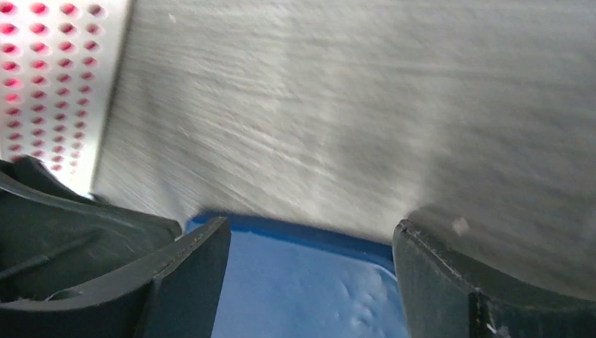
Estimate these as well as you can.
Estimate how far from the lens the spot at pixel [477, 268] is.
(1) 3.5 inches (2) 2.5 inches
1
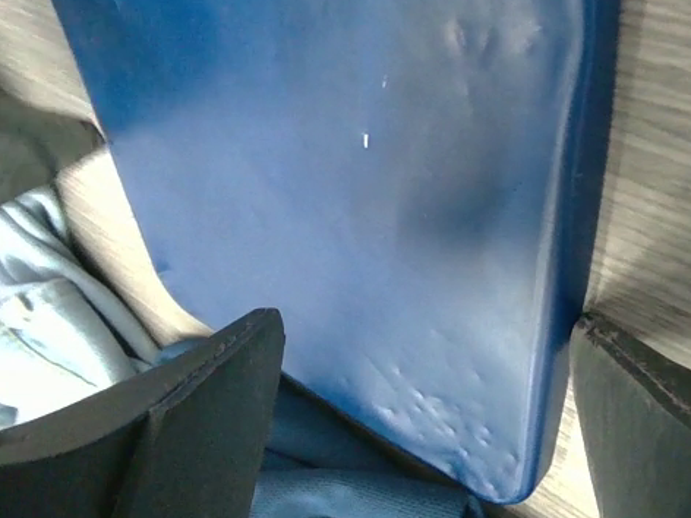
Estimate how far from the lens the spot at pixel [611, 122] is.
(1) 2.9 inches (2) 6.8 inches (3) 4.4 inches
3
